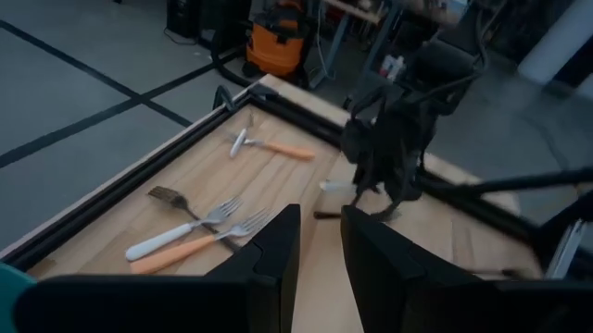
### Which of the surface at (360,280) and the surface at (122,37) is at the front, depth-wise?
surface at (360,280)

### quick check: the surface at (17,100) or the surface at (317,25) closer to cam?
surface at (17,100)

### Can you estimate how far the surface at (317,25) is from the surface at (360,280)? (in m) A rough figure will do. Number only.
3.1

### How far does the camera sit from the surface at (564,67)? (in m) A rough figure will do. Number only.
5.0

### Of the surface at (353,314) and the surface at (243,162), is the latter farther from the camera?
yes

